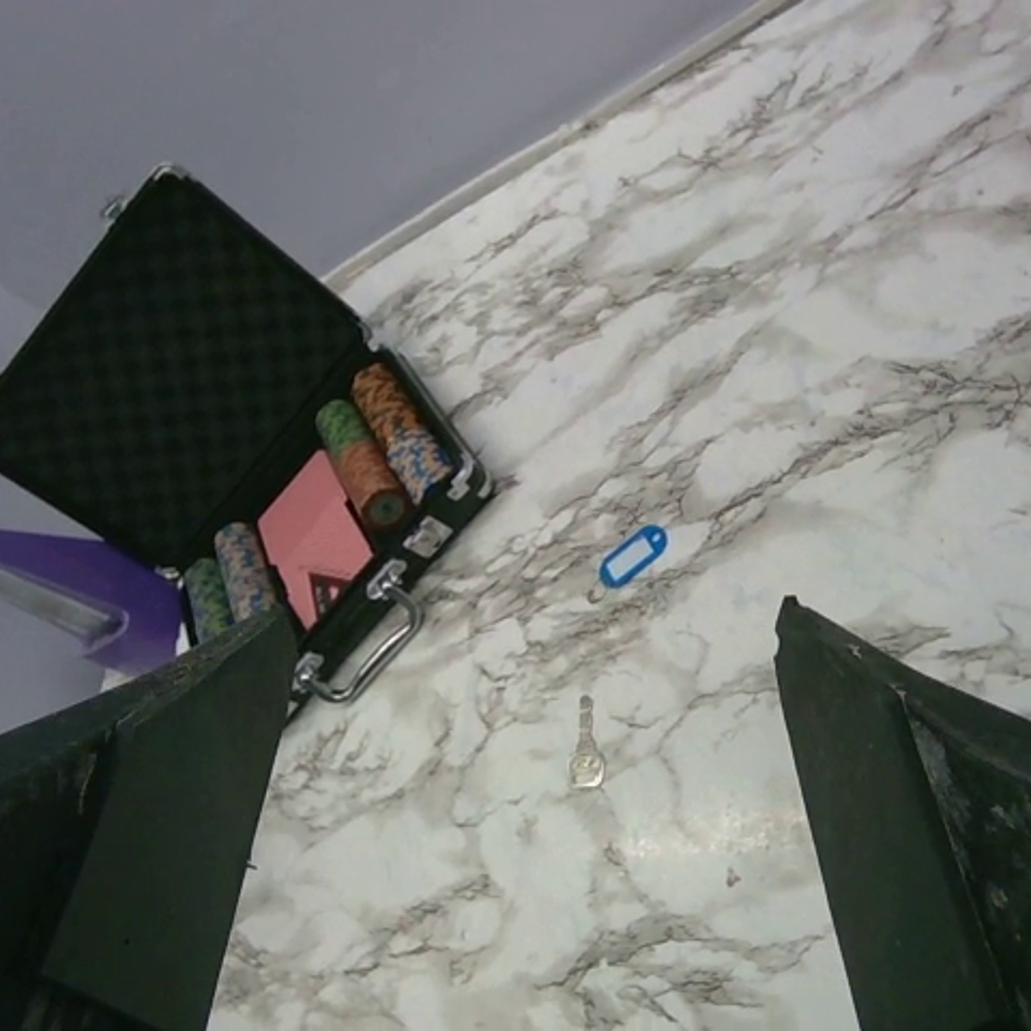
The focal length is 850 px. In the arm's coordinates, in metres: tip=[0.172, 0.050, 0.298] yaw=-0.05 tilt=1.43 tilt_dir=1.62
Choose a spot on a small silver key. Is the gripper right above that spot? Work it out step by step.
Small silver key: at (587, 763)
Where the gripper would land: (960, 843)
Offset right in the image ~ -0.187 m
Offset up in the image ~ 0.063 m
Image right, in the arm's axes = (cos(yaw), sin(yaw)) = (cos(-0.05), sin(-0.05)) = (0.999, -0.050)
Image up, in the arm's axes = (-sin(yaw), cos(yaw)) = (0.050, 0.999)
Move = offset right * image right + offset up * image up = -0.187 * (0.999, -0.050) + 0.063 * (0.050, 0.999) = (-0.184, 0.072) m
New position = tip + move = (0.172, 0.050) + (-0.184, 0.072) = (-0.012, 0.122) m
Distance to move = sqrt((-0.184)**2 + 0.072**2) = 0.198 m
Lined up (within 0.02 m)? 0.198 >= 0.02, so no
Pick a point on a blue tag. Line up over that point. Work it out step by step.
Blue tag: at (643, 546)
Where the gripper would land: (960, 843)
Offset right in the image ~ -0.140 m
Offset up in the image ~ 0.184 m
Image right, in the arm's axes = (cos(yaw), sin(yaw)) = (cos(-0.05), sin(-0.05)) = (0.999, -0.050)
Image up, in the arm's axes = (-sin(yaw), cos(yaw)) = (0.050, 0.999)
Move = offset right * image right + offset up * image up = -0.140 * (0.999, -0.050) + 0.184 * (0.050, 0.999) = (-0.131, 0.191) m
New position = tip + move = (0.172, 0.050) + (-0.131, 0.191) = (0.041, 0.241) m
Distance to move = sqrt((-0.131)**2 + 0.191**2) = 0.232 m
Lined up before the move (within 0.02 m)? 0.232 >= 0.02, so no
